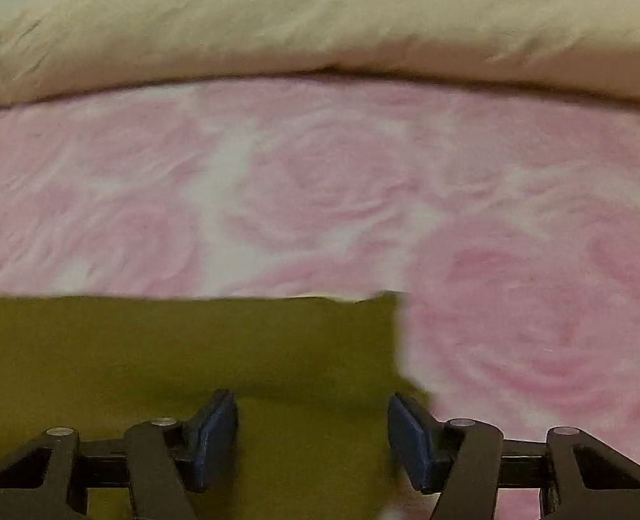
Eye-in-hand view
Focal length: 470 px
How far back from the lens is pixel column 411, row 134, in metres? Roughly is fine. Close to 0.34 m.
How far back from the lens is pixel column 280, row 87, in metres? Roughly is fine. Close to 0.39 m.
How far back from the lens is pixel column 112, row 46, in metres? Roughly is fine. Close to 0.39 m.
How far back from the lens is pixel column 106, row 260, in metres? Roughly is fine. Close to 0.25 m.
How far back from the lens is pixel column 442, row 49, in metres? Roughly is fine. Close to 0.37 m.
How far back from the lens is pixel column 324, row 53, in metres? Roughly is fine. Close to 0.38 m.
